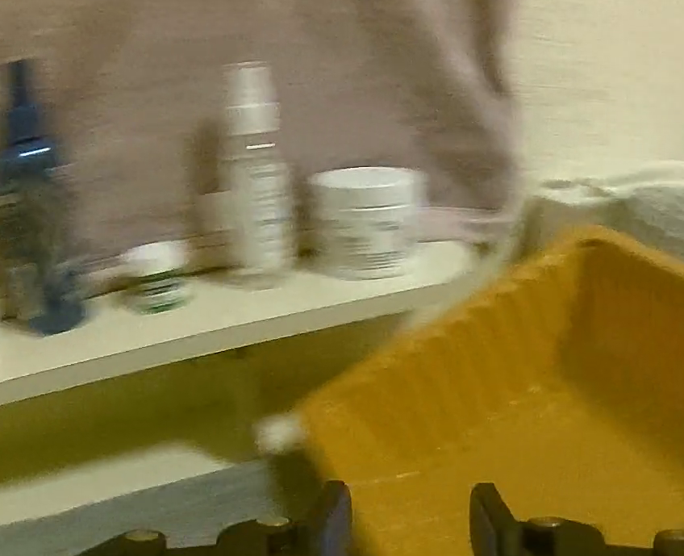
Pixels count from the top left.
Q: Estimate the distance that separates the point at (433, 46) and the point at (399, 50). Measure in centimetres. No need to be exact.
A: 2
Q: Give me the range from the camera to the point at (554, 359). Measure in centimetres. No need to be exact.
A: 34
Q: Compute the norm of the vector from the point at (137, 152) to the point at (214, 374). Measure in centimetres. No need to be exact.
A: 16
